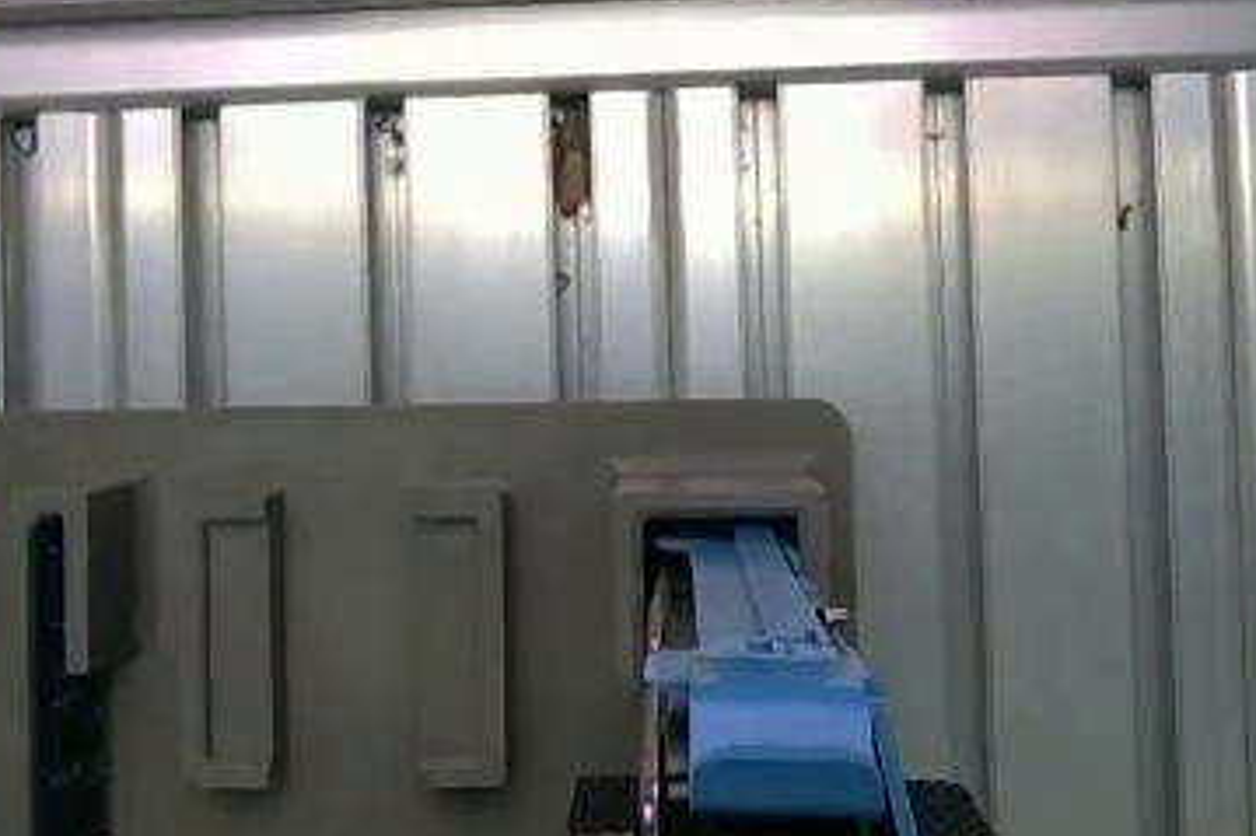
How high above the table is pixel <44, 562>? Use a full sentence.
Pixel <44, 562> is 0.032 m above the table.
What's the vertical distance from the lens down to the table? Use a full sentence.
The lens's height over the table is 0.295 m.
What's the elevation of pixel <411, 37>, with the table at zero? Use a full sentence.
Relative to the table, the height of pixel <411, 37> is 0.000 m.
